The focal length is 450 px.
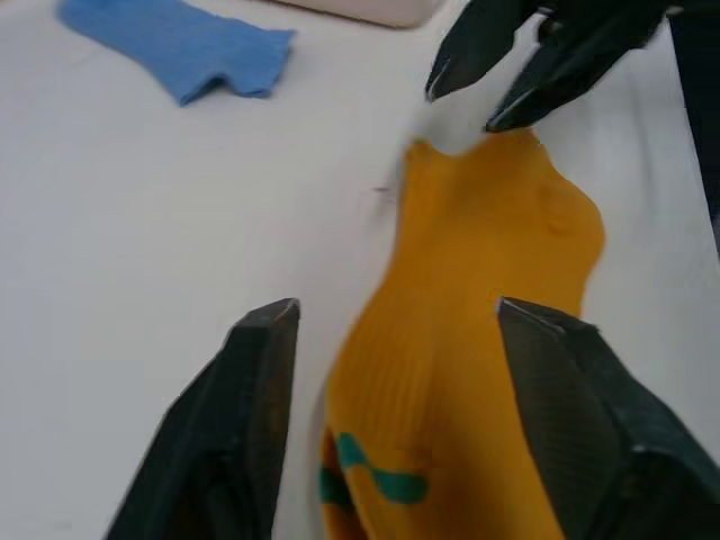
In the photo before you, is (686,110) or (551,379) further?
(686,110)

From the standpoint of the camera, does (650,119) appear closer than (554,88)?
No

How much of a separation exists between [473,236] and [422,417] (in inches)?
3.71

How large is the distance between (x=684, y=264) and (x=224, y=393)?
0.737 ft

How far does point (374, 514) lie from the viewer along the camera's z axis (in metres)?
0.109

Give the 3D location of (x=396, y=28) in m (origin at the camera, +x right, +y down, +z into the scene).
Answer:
(0.033, -0.192, 0.353)

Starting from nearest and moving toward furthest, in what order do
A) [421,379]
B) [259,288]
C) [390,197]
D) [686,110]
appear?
[421,379] → [259,288] → [390,197] → [686,110]

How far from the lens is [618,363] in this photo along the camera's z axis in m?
0.067

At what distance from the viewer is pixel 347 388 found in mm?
130

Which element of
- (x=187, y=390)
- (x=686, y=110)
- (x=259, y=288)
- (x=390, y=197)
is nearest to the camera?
(x=187, y=390)

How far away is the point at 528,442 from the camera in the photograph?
0.086 m

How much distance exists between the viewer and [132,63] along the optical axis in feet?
0.986

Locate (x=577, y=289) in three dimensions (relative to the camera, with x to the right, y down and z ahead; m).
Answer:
(0.093, 0.009, 0.183)

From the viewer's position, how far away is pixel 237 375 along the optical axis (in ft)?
0.220

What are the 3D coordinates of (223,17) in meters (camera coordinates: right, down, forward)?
(-0.099, -0.189, 0.331)

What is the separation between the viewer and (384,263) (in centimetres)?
19.5

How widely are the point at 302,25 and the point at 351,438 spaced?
333 mm

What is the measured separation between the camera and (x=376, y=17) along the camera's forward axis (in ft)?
1.119

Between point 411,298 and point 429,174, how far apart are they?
0.249 ft

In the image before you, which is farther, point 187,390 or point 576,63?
point 576,63

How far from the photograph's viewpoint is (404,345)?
142 millimetres
